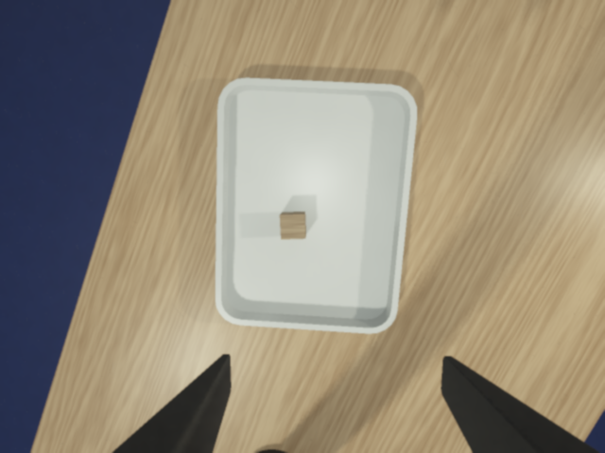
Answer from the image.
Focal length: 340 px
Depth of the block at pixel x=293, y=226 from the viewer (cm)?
35.0 centimetres.
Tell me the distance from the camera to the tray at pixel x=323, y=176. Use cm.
36.7 centimetres.
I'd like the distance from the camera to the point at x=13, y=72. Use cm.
101.2 centimetres.
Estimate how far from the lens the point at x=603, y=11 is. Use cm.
33.5 centimetres.
